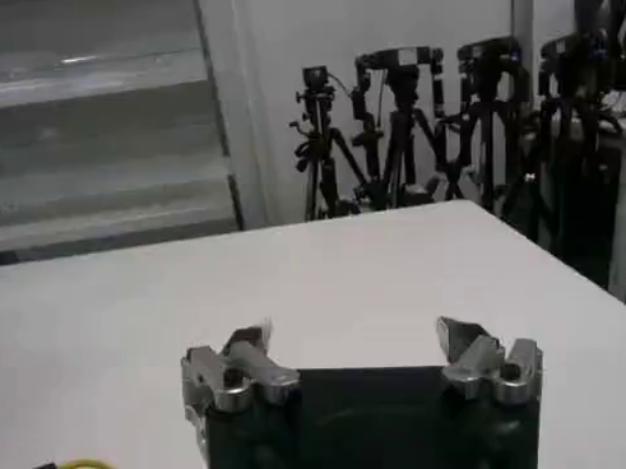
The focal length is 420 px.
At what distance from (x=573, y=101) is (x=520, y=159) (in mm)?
269

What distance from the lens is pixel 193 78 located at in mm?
1078

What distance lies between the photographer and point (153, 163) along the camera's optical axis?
1.483m

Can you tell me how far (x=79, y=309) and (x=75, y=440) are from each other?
251 mm

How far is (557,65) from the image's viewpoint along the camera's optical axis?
1.271m

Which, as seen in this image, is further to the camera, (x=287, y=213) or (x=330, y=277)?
(x=287, y=213)

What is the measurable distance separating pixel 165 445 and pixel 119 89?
1024mm

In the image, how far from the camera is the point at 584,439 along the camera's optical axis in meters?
0.263

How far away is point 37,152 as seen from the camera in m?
1.466

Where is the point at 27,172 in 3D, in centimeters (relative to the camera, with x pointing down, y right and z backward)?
(-21.0, -97.0, -148.7)

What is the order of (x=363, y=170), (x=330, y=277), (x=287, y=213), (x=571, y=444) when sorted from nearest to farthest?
(x=571, y=444) → (x=330, y=277) → (x=363, y=170) → (x=287, y=213)

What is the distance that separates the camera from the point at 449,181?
141.2 cm

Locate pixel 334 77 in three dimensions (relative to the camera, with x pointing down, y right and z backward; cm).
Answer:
(-61.0, 8.6, -161.9)

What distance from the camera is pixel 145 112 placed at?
143.1 centimetres

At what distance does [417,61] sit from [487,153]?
1.247ft

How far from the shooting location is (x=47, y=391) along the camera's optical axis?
40.4 cm

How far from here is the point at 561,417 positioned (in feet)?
0.924

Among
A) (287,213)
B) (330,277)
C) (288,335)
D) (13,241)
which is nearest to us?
(288,335)

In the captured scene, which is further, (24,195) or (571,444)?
(24,195)

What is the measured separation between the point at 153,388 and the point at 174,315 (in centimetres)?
12.8

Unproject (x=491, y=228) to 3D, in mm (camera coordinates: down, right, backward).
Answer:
(-8, 260, -587)

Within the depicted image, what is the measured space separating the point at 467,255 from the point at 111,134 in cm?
132.4

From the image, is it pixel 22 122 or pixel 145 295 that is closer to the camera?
pixel 145 295
